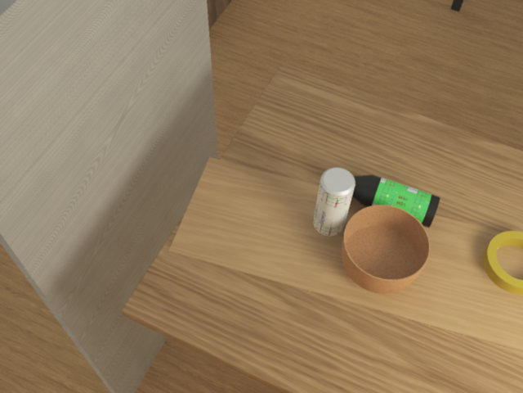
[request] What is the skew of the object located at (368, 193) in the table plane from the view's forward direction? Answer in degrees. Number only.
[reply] 69
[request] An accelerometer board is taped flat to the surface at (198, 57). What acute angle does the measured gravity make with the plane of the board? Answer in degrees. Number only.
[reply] 0
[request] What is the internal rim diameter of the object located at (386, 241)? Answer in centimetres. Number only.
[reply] 13
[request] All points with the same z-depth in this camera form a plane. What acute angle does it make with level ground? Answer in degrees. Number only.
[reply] 33
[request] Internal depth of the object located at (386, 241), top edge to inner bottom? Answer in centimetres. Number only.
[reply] 6
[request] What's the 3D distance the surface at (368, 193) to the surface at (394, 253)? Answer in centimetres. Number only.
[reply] 11
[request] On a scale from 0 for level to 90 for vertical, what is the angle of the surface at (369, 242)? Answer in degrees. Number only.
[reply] 0
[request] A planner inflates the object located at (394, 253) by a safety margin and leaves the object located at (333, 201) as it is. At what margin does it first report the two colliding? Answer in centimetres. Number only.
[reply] 1
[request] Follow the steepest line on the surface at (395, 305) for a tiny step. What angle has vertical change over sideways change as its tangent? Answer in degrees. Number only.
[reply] 0
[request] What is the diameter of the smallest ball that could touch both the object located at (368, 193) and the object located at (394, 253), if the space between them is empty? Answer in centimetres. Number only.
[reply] 1
